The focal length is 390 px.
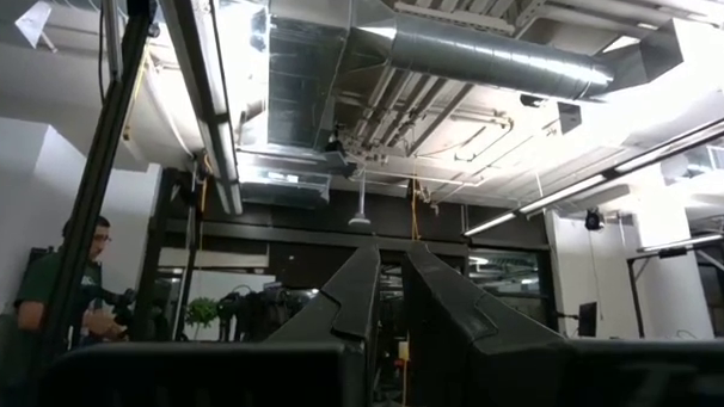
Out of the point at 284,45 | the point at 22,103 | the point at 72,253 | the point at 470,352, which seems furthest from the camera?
the point at 22,103

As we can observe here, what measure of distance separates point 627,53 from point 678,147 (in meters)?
1.04

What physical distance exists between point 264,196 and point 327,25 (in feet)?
9.51

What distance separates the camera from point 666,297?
4381 millimetres

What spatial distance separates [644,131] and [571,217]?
206.9 centimetres

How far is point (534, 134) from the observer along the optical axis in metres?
3.63

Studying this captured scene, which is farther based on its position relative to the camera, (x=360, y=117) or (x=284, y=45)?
(x=360, y=117)

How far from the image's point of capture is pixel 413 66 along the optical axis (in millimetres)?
2293

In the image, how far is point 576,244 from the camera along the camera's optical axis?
4.90 m

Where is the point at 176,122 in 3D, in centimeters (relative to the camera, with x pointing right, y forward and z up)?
(-177.8, 367.4, 77.9)

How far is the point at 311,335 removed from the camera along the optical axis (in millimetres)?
60

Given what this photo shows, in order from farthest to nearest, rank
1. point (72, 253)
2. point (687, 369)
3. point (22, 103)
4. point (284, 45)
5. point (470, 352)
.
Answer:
1. point (22, 103)
2. point (284, 45)
3. point (72, 253)
4. point (470, 352)
5. point (687, 369)

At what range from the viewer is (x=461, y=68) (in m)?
2.28

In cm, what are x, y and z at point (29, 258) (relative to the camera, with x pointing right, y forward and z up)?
(-268.8, 309.1, -44.4)

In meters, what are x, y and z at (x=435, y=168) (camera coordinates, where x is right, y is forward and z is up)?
(0.830, 4.374, 0.394)

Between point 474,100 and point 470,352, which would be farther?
point 474,100

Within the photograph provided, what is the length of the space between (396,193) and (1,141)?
4.00m

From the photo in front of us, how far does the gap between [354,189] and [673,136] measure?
333.7cm

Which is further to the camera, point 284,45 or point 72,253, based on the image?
point 284,45

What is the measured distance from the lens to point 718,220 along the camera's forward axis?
4561 millimetres

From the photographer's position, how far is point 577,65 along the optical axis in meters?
2.36

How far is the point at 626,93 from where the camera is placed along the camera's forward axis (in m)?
2.51

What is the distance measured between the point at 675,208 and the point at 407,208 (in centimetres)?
317.1
